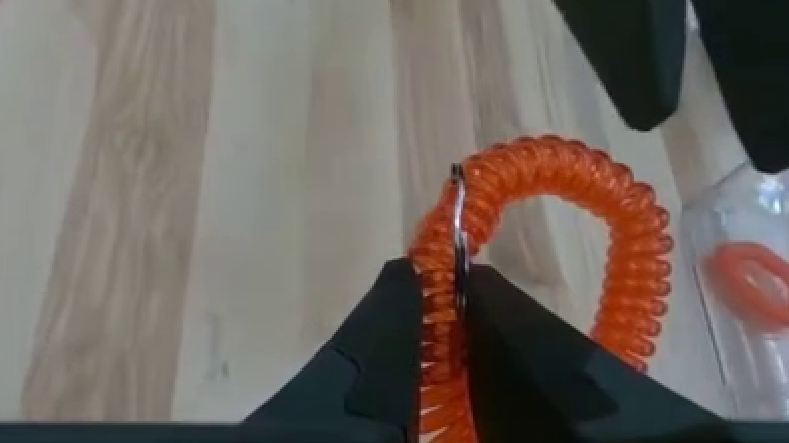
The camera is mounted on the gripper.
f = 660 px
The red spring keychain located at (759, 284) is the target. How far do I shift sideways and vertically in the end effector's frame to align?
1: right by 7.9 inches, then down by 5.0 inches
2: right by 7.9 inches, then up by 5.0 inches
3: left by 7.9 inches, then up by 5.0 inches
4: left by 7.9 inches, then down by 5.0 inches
1
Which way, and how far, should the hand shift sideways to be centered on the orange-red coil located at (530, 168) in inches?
right by 0.5 inches
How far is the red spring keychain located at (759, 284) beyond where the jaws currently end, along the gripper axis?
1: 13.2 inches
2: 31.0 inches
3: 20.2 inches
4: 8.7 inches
4
